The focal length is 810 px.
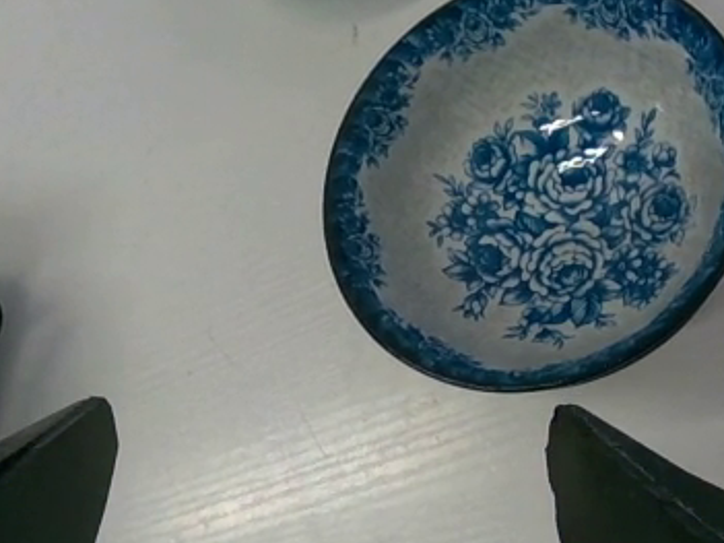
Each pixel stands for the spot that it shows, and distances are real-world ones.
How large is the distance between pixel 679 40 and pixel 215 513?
0.787 ft

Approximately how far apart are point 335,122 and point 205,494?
0.163 metres

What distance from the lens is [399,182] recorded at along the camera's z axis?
10.33 inches

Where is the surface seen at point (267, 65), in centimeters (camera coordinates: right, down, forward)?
(-4.2, -9.1, 36.5)

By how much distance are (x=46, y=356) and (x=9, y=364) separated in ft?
0.076

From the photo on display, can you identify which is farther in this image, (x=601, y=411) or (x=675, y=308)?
(x=601, y=411)

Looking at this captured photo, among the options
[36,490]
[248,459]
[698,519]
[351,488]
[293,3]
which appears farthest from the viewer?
[293,3]

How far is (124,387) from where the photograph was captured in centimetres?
35.8

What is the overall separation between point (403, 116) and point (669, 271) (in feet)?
0.304

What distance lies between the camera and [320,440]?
314mm

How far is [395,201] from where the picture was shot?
26.2cm

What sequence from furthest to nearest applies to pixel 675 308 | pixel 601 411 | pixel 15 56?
1. pixel 15 56
2. pixel 601 411
3. pixel 675 308

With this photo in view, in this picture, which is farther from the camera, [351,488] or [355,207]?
[351,488]

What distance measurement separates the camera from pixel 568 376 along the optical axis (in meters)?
0.199

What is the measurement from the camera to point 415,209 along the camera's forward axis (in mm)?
266

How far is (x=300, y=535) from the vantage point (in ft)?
1.011

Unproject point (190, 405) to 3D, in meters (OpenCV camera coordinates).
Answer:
(-0.073, 0.057, 0.342)

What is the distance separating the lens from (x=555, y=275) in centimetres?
25.6

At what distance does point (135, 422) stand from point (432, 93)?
0.639 feet

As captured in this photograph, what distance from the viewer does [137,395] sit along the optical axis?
354mm

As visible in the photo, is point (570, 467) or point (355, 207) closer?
point (570, 467)

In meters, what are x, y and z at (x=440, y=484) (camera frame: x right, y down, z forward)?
(0.028, 0.077, 0.291)

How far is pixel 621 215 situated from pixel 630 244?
0.40 inches
